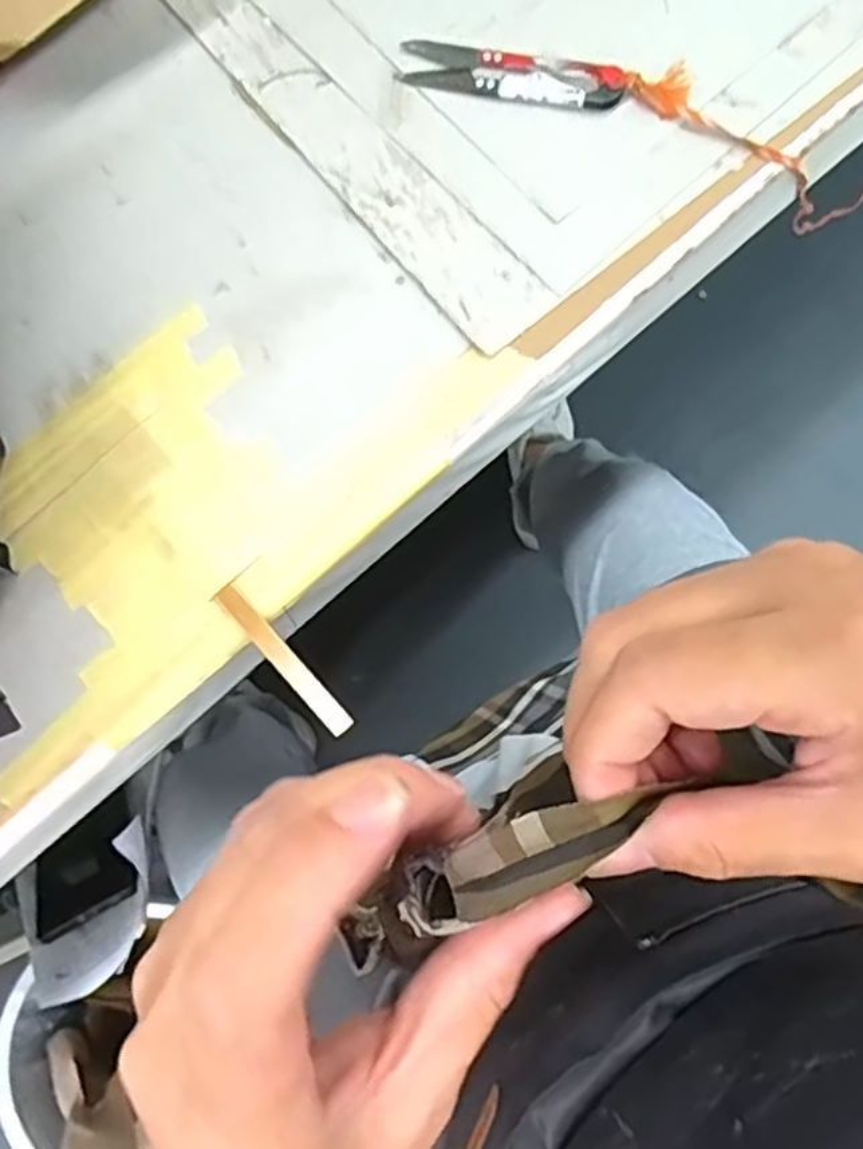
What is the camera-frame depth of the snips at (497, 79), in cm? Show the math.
Opposite edges: (407, 54), (623, 88)
True span across the view ≈ 10.3 cm
Apparent span = √((623 - 407)² + (88 - 54)²) = 219 px
Focal length ≈ 850 px
Depth = focal length × true span / apparent span = 850 × 10.3 / 219 = 40.0 cm
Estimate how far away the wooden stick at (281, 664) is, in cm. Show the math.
Opposite edges: (222, 588), (346, 731)
True span across the view ≈ 7.9 cm
Apparent span = √((346 - 222)² + (731 - 588)²) = 189 px
Depth = focal length × true span / apparent span = 850 × 7.9 / 189 = 35.5 cm
